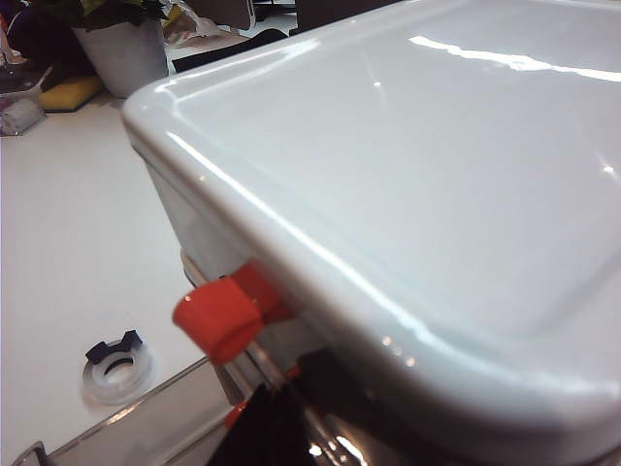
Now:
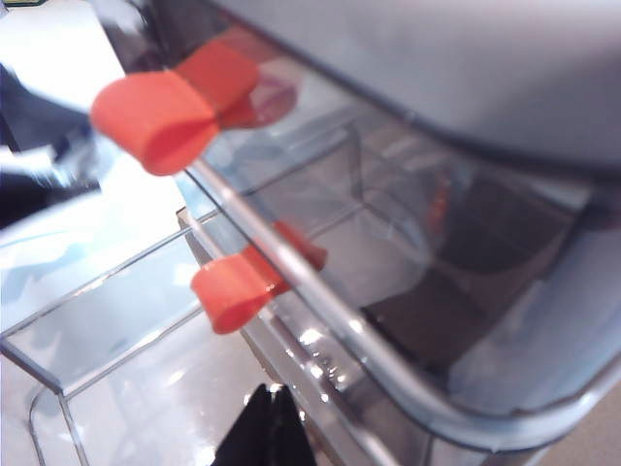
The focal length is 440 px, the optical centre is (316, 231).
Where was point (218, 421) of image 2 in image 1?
out of view
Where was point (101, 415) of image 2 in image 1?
out of view
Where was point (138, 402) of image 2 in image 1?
out of view
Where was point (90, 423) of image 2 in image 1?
out of view
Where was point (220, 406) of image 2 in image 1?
out of view
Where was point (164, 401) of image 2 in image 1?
out of view
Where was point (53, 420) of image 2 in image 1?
out of view
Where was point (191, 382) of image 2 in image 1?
out of view
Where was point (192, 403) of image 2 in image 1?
out of view
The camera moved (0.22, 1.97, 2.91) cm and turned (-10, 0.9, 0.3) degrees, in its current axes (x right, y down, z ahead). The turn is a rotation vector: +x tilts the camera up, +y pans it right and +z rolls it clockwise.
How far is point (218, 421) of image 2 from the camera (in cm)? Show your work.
Same point in image 1: out of view, so can't triangulate
Depth ≈ 25.1 cm
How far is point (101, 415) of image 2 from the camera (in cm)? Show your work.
Same point in image 1: out of view, so can't triangulate
Depth ≈ 26.1 cm
